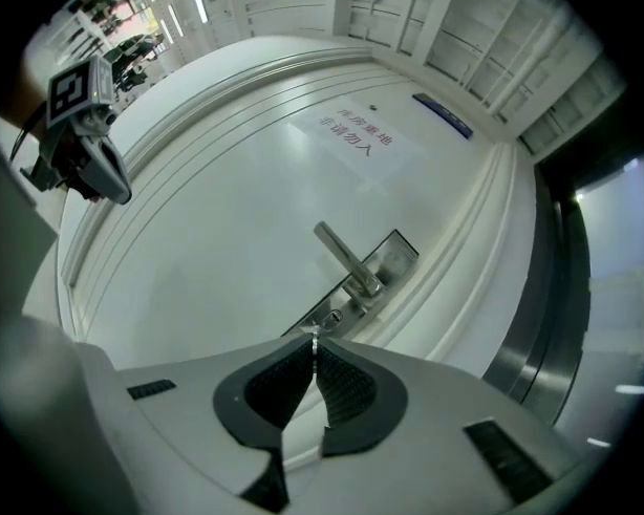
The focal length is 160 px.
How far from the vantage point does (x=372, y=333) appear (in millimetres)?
238

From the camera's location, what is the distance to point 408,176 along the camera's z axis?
33.7 cm

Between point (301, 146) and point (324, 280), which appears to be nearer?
point (324, 280)

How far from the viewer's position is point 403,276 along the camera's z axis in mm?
281

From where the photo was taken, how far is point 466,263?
250 mm

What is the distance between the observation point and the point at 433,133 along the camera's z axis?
0.389 metres

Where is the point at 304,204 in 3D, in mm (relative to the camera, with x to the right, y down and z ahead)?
(-35, -108, 308)

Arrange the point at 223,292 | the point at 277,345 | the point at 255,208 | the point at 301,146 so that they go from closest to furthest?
1. the point at 277,345
2. the point at 223,292
3. the point at 255,208
4. the point at 301,146

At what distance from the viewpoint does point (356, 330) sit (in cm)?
25.5

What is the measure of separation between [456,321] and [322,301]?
9.60 inches

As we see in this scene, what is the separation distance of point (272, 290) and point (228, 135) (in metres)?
0.453

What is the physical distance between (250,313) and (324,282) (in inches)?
5.74

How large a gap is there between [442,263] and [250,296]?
36.4 centimetres

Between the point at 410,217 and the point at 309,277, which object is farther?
the point at 410,217

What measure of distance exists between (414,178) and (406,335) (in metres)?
0.354

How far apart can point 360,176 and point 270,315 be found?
1.121ft

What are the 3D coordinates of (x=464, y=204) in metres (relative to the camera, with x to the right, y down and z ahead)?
(0.383, -0.144, 0.329)

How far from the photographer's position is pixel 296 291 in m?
0.274

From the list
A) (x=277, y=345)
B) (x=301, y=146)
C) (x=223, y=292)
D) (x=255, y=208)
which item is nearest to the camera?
(x=277, y=345)

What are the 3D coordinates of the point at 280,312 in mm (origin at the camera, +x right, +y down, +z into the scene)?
(-73, 96, 265)

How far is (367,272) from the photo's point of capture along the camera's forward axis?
0.704ft

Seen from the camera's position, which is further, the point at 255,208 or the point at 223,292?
the point at 255,208

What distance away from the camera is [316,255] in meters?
0.288
